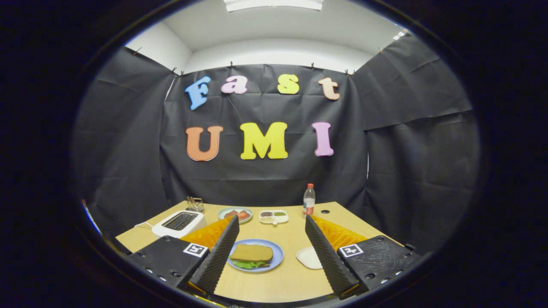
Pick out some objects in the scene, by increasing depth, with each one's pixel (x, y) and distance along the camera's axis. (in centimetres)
1. white toaster: [180, 223]; 30.8 cm
2. blue plate: [278, 254]; 36.9 cm
3. plastic bottle: [309, 196]; 68.9 cm
4. plate with red food: [244, 214]; 71.3 cm
5. orange letter: [193, 151]; 97.0 cm
6. blue letter: [195, 90]; 98.0 cm
7. purple letter: [236, 84]; 103.1 cm
8. yellow letter: [274, 138]; 106.2 cm
9. purple letter: [323, 149]; 107.4 cm
10. yellow letter: [288, 84]; 107.4 cm
11. orange letter: [328, 85]; 108.0 cm

